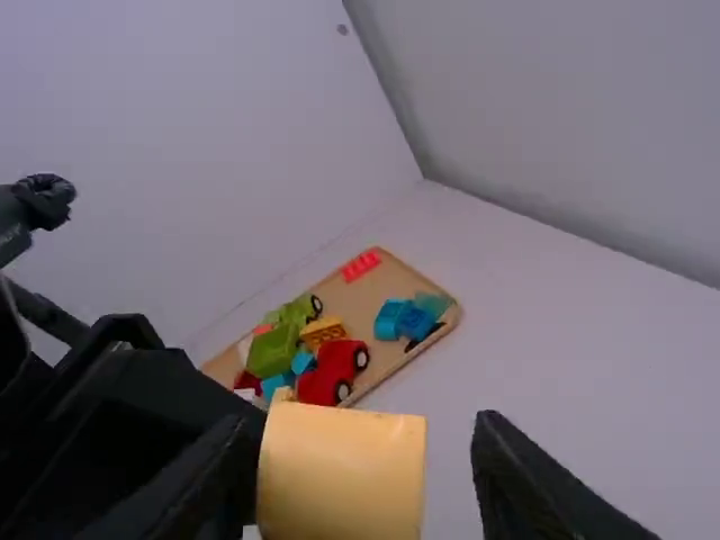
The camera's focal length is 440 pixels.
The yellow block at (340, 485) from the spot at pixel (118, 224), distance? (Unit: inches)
The yellow block at (340, 485) and the spot at pixel (118, 224) are 29.5 inches apart.
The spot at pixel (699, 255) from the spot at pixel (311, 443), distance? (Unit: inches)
The spot at pixel (699, 255) and the spot at pixel (311, 443) are 19.2 inches apart.
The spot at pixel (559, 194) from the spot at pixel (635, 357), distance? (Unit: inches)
The spot at pixel (559, 194) and the spot at pixel (635, 357) are 10.0 inches apart.
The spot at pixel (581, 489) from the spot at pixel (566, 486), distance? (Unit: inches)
The spot at pixel (581, 489) and the spot at pixel (566, 486) are 0.1 inches apart.
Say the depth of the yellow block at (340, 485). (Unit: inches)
Along the camera's viewing axis, the yellow block at (340, 485) is 3.3 inches out.
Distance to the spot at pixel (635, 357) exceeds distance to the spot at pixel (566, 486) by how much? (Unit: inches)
The depth of the spot at pixel (635, 357) exceeds that of the spot at pixel (566, 486) by 12.7 inches.
